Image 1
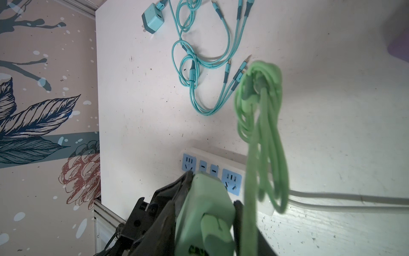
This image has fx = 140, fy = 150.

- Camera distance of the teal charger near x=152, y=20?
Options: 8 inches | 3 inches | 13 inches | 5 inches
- 13 inches
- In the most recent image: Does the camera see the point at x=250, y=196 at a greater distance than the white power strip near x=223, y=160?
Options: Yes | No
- No
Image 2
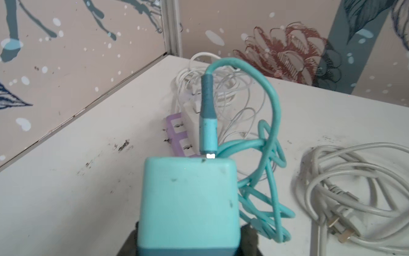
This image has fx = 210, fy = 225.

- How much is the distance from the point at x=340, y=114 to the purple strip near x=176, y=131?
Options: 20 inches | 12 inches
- 12 inches
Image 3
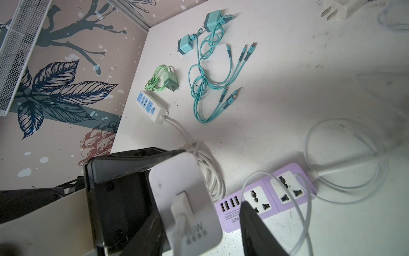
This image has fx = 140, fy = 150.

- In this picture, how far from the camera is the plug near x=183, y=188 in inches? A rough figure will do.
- 3 inches
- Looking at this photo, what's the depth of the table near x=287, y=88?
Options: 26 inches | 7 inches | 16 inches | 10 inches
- 10 inches
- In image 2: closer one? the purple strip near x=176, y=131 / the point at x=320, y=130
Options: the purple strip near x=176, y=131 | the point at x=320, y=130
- the purple strip near x=176, y=131
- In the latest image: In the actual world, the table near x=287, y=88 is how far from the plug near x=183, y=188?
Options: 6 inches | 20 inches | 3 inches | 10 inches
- 10 inches
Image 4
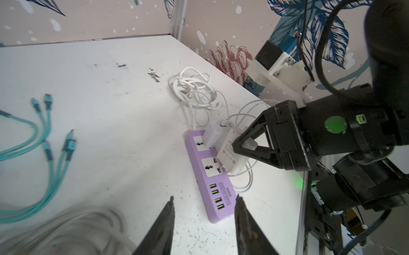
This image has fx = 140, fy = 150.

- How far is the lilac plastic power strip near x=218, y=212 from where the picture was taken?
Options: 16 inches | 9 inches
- 9 inches
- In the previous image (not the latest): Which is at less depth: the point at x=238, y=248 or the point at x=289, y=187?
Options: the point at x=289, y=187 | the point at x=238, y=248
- the point at x=289, y=187
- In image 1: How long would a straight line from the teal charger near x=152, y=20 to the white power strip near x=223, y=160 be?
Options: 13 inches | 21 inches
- 13 inches
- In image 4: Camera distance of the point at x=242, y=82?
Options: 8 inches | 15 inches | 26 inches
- 26 inches
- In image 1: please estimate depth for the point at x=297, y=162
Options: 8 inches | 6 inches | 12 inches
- 8 inches
